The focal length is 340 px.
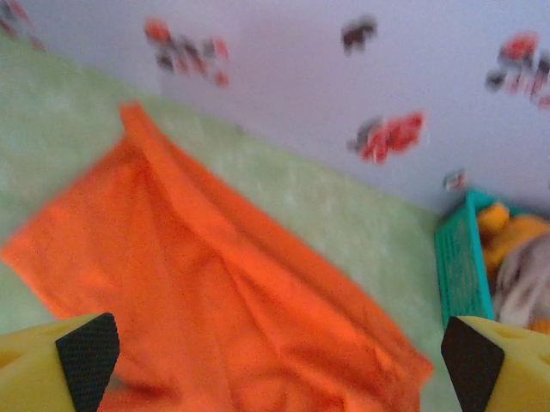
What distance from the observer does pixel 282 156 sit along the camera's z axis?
543 millimetres

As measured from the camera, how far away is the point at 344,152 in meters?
0.538

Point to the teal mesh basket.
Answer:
[459, 266]

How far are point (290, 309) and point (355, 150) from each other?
0.264m

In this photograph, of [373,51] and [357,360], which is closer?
[373,51]

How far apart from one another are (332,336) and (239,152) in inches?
11.41

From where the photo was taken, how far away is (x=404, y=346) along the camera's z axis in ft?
1.542

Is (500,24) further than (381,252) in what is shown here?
No

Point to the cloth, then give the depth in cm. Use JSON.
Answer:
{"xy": [223, 300], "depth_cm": 40.4}

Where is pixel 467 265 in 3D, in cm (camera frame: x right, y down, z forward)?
(29.4, 9.1, 51.0)

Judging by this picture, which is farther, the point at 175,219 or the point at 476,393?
the point at 175,219

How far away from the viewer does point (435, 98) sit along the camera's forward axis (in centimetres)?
42.8

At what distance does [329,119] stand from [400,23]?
157 mm

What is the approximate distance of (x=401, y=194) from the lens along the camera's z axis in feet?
2.011

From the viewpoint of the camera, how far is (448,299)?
21.45 inches

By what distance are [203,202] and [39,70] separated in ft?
0.883

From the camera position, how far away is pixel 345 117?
475mm

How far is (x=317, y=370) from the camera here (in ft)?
1.318

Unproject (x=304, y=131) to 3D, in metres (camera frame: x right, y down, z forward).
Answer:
(0.045, -0.112, 0.510)
